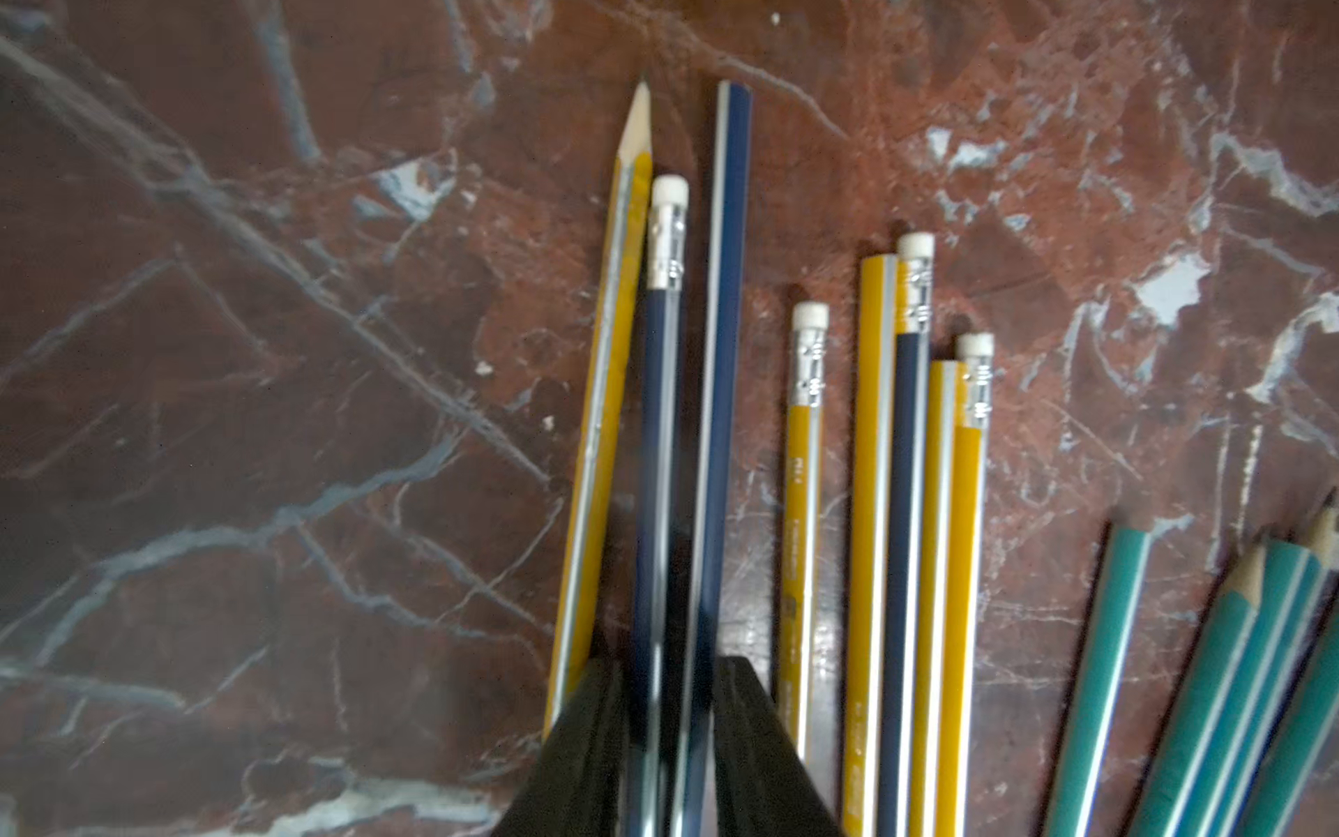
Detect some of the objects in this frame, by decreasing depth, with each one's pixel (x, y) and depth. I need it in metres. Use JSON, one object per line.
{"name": "green pencil", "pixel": [1201, 697], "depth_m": 0.119}
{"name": "green pencil", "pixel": [1118, 584], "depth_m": 0.112}
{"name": "yellow pencil", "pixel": [975, 352], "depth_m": 0.102}
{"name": "yellow pencil", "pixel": [943, 382], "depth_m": 0.101}
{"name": "yellow pencil", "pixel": [876, 326], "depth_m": 0.097}
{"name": "yellow pencil", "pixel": [810, 319], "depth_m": 0.094}
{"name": "yellow pencil", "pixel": [630, 195], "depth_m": 0.090}

